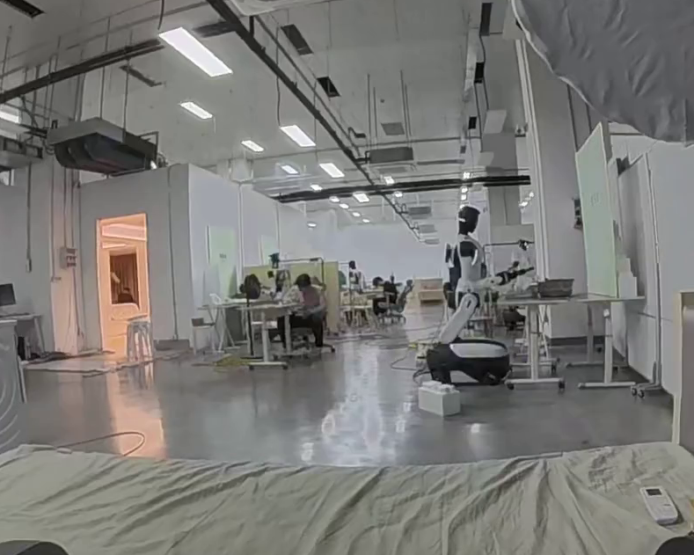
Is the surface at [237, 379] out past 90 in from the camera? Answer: yep
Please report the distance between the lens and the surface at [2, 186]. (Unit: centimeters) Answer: ~698.0 cm
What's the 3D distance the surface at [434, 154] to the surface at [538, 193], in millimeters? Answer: ~2705 mm
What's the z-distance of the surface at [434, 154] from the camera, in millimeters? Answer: ~8155 mm
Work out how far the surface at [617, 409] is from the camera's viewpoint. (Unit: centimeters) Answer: ~293.8 cm
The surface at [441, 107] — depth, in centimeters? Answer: ~823.0 cm
